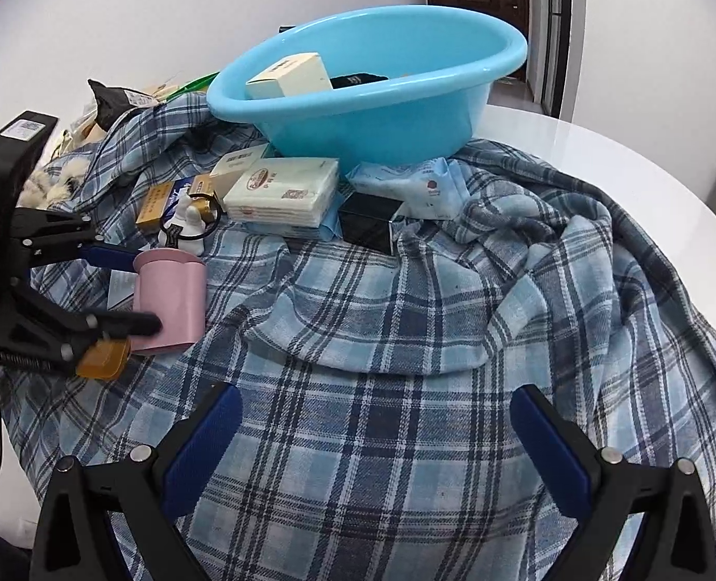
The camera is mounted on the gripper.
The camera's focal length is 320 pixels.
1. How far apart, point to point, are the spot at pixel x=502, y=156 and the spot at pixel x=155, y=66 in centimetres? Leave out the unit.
96.1
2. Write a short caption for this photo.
A robot gripper reaches a pink cup on a cluttered table.
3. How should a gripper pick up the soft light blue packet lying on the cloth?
Pinch it gently, without squashing it.
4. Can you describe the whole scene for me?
A rumpled plaid cloth covers much of a white table, with a blue basin, small boxes, soft packets and a pink cup on it. A black robot gripper is at the cup on the left, and another pair of gripper jaws is open at the bottom of the view. Pale walls and a dark doorway are behind the table.
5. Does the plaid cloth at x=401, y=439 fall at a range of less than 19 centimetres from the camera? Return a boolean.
True
